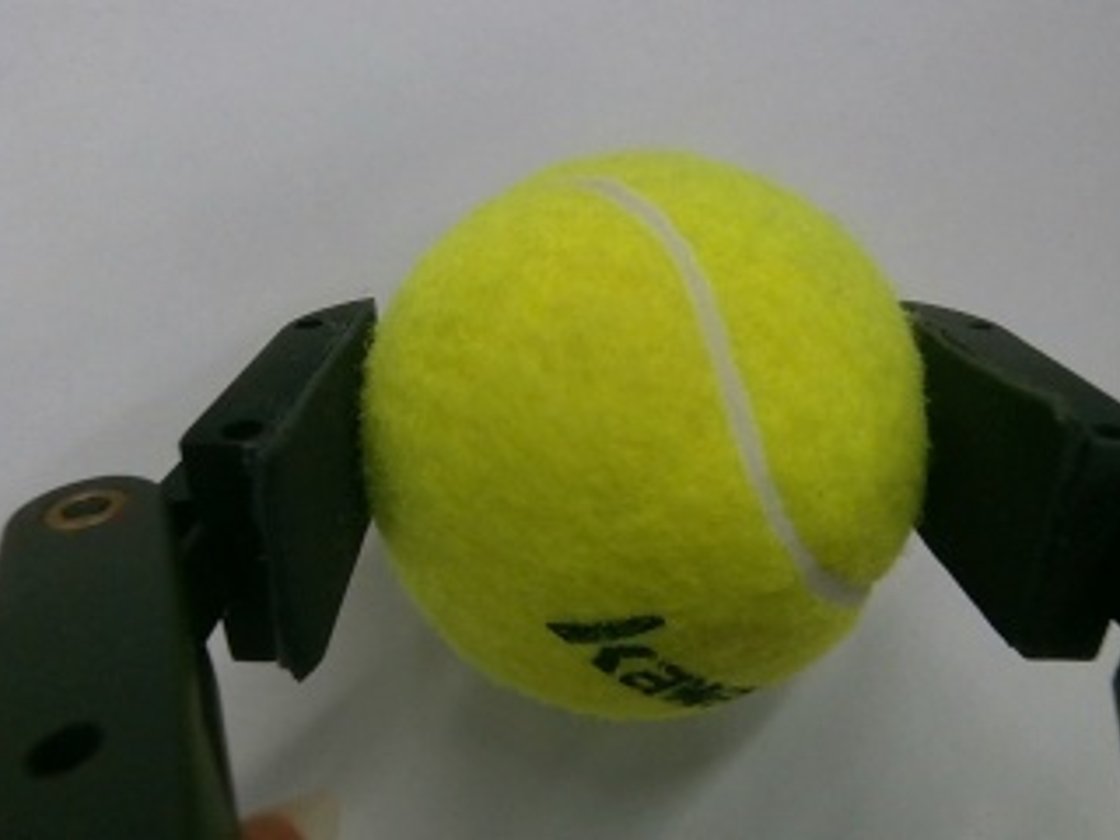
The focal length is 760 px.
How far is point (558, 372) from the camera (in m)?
0.060
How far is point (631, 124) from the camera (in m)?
0.162
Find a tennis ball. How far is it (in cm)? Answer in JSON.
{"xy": [642, 400], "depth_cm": 5.8}
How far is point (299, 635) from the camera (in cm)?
7.6
